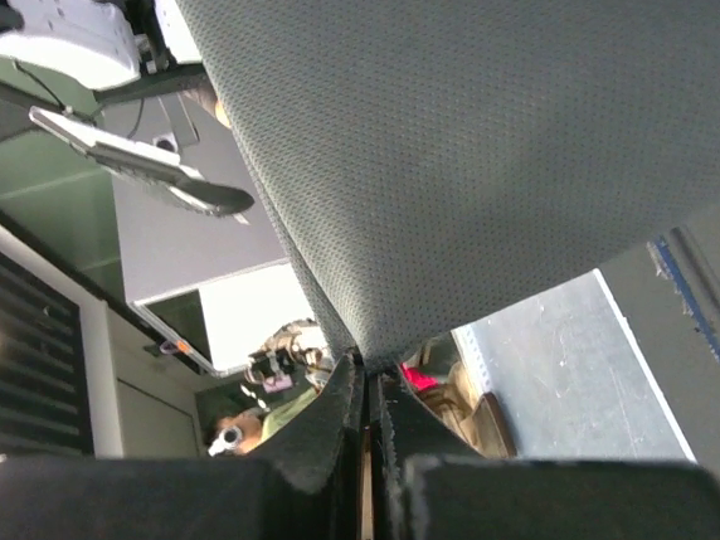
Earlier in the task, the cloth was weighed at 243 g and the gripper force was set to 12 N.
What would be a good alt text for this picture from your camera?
Dark gripper jaws at the corner of a grey dotted sheet, with a tilted, cluttered room behind.
Find the distance between the fabric at pixel (539, 113) and the camera.
0.13 m
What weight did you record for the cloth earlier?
I recorded a weight of 243 g for the cloth.
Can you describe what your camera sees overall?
A large sheet of grey, dotted-texture material fills much of the view and comes to a point at my dark gripper jaws. Behind it is a cluttered indoor room seen at a tilt, with pale panels, dark slats on the left and an assortment of items near the bottom.
I want to know how far point (389, 407) is from the camera.
0.09 m
camera distance: point (58, 176) less than point (325, 141)? (yes/no)
no
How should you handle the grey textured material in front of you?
Grip it firmly by the corner and move it slowly so it doesn't slip or snag on anything nearby.
Is the camera more than 2 m away from point (48, 309)? (yes/no)
yes
